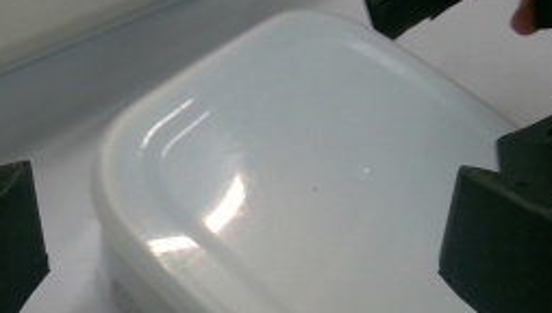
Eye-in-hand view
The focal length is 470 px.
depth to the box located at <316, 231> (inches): 4.6
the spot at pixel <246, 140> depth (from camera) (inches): 5.0
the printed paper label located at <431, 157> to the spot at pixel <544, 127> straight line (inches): no printed paper label visible
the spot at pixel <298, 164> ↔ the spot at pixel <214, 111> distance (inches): 1.0
